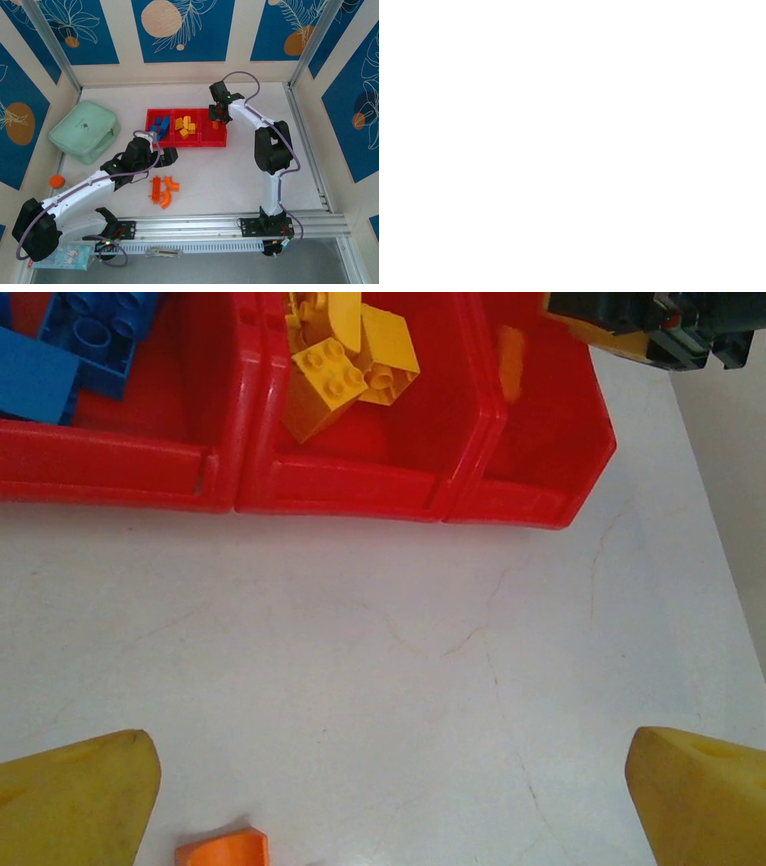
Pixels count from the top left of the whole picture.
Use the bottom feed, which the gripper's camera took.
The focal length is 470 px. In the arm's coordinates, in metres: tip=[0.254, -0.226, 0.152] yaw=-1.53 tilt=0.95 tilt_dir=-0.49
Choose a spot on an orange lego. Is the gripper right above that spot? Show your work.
Orange lego: pixel (224, 849)
Where the gripper would land: (205, 745)
Offset right in the image ≈ 0.008 m
Offset up in the image ≈ -0.038 m
Image right, in the arm's axes = (cos(yaw), sin(yaw)) = (cos(-1.53), sin(-1.53)) = (0.041, -0.999)
Image up, in the arm's axes = (-sin(yaw), cos(yaw)) = (0.999, 0.041)
Move = offset right × image right + offset up × image up = 0.008 × (0.041, -0.999) + (-0.038) × (0.999, 0.041) = (-0.038, -0.010) m
Target = tip + move = (0.254, -0.226) + (-0.038, -0.010) = (0.216, -0.236) m
Length of the move = √((-0.038)² + (-0.010)²) = 0.039 m
Lined up (within 0.02 m)? 0.039 ≥ 0.02, so no
